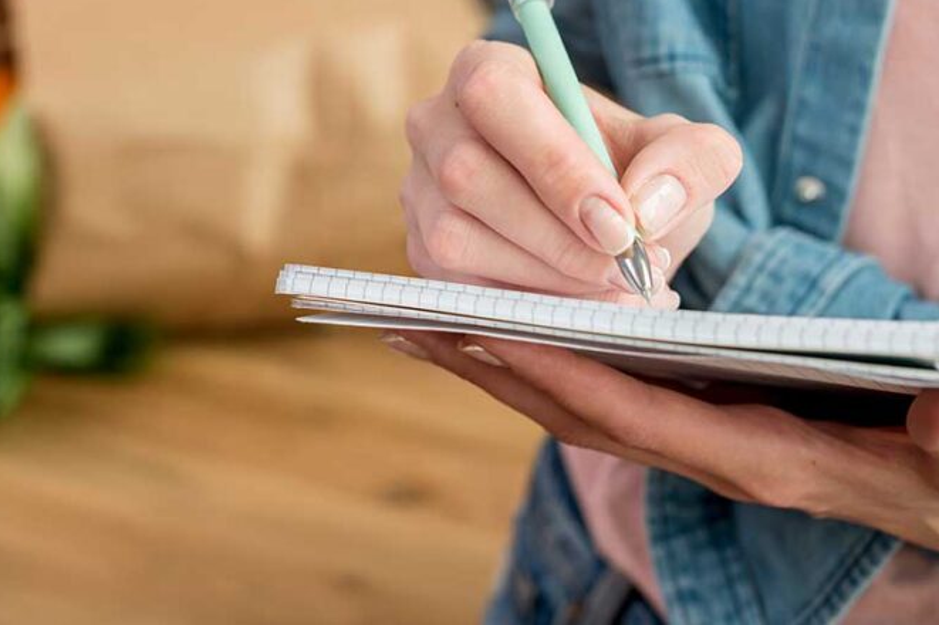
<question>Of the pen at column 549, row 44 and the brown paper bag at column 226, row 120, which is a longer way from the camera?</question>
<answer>brown paper bag</answer>
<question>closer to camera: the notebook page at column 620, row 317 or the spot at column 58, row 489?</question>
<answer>notebook page at column 620, row 317</answer>
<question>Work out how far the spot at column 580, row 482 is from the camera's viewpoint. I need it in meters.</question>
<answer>0.98</answer>
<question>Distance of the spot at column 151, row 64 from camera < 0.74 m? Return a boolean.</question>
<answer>False</answer>
